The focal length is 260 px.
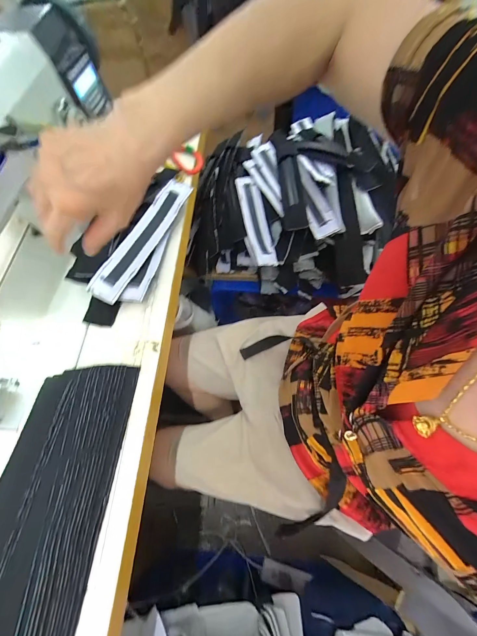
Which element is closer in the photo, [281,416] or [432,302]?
[432,302]

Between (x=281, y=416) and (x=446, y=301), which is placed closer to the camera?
(x=446, y=301)

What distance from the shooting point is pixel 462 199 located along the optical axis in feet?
0.60

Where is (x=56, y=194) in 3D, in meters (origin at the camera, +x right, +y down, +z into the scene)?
(-0.144, -0.098, 0.205)

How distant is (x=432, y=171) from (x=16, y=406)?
1.739 feet

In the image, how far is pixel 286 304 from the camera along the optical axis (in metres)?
1.06

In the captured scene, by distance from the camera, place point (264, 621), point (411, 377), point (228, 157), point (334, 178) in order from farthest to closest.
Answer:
point (228, 157)
point (334, 178)
point (264, 621)
point (411, 377)

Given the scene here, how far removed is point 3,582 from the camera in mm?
276

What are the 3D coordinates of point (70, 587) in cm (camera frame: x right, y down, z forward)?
(-17.2, 27.6, 26.6)

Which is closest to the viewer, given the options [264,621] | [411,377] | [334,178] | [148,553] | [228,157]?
[411,377]

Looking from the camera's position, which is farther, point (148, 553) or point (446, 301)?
point (148, 553)

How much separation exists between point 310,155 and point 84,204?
0.56m

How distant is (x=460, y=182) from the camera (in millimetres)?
179

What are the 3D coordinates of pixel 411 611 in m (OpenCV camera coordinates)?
(0.291, 0.494, 0.438)

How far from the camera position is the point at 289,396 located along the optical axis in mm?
463

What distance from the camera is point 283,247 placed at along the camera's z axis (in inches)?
22.30

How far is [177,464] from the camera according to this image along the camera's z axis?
0.50m

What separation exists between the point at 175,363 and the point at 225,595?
73.7cm

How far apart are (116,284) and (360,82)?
389mm

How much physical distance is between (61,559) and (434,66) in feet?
1.81

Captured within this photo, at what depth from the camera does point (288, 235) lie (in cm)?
55.2

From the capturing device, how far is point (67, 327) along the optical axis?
1.318 ft
